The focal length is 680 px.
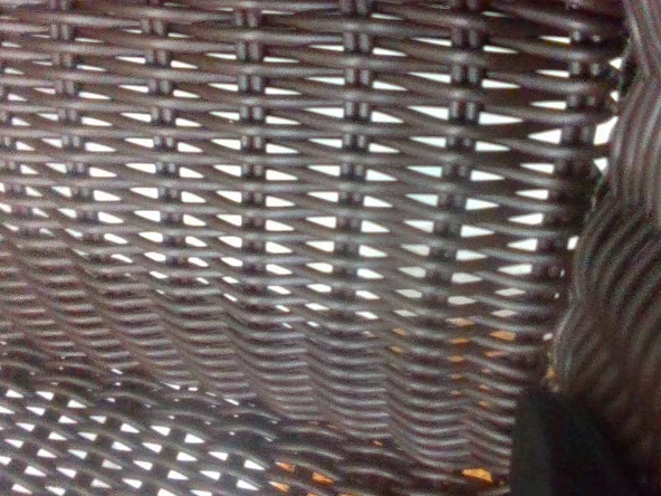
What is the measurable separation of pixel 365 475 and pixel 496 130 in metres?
0.107

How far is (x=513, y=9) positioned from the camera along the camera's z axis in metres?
0.141

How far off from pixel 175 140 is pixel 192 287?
0.044m

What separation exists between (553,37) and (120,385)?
0.172 meters

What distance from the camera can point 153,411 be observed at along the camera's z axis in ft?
0.734

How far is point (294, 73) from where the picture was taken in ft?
0.525

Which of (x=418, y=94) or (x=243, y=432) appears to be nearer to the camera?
(x=418, y=94)

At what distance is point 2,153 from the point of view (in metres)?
0.194

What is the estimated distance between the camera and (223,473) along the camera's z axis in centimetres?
20.9

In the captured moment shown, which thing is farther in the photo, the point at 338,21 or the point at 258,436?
the point at 258,436

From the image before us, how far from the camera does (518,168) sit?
15.2cm

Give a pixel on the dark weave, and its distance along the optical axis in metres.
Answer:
(312, 204), 0.172 metres

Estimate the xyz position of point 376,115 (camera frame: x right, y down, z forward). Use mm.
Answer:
(11, -31, 157)

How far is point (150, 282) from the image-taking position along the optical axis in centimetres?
20.0

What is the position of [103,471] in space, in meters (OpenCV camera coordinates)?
(-0.072, 0.071, 0.217)

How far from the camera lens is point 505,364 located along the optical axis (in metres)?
0.170

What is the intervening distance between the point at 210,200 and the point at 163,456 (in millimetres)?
89
